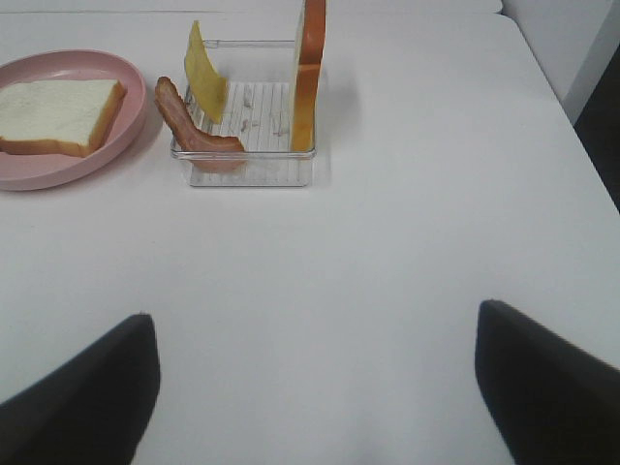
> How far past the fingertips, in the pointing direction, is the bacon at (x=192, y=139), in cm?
34.8
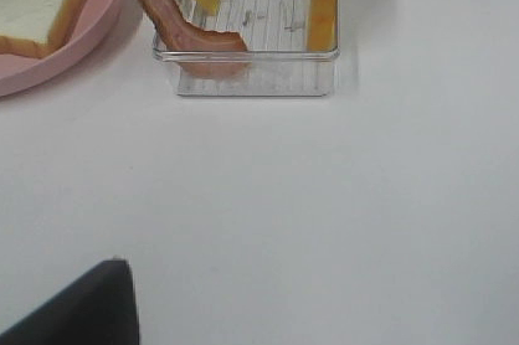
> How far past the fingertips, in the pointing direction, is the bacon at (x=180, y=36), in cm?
34.8
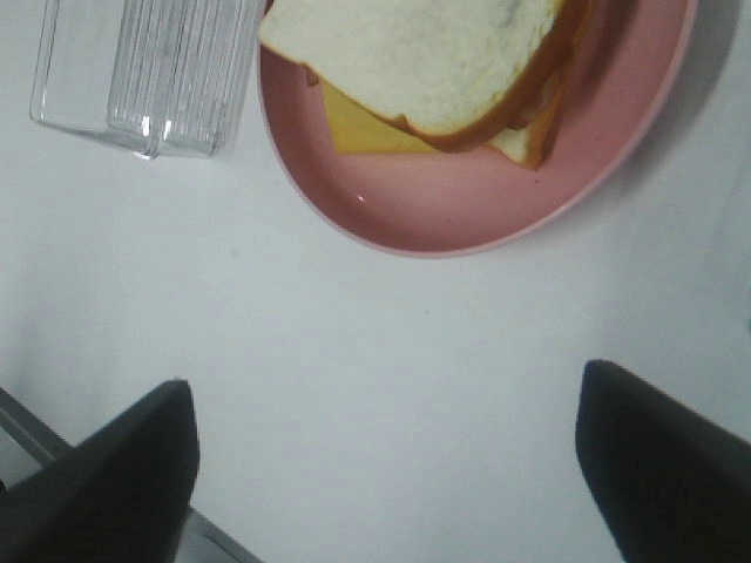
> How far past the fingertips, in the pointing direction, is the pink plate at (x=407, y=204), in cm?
18.2
